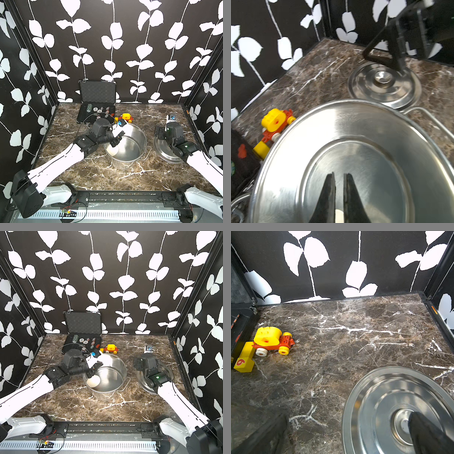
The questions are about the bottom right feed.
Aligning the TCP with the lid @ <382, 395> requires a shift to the right.
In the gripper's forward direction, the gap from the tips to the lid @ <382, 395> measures 149 mm.
